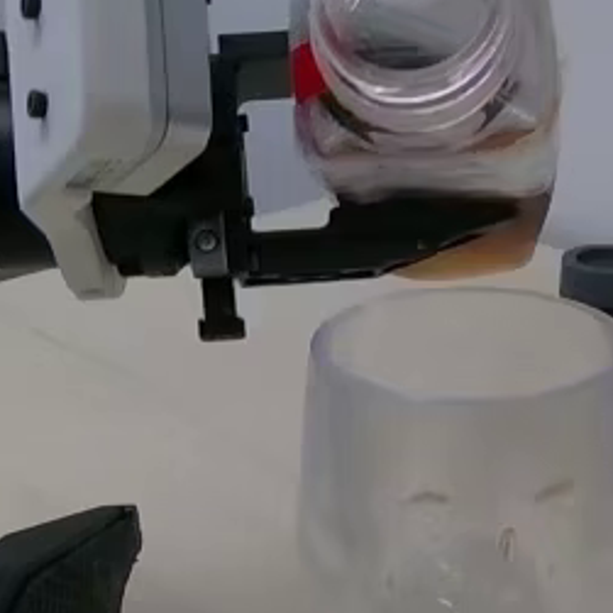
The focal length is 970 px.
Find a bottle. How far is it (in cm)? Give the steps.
Pixel: (423, 42)
Endpoints: (290, 19), (558, 97)
Size in the image = sqrt((558 - 290)^2 + (97 - 19)^2) = 279 px
Actual size: about 5.8 cm
Distance from the camera = focal length * actual size / size in the image = 970 * 5.8 / 279 = 20.2 cm
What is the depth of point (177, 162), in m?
0.197
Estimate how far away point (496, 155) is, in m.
0.207
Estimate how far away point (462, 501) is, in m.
0.172
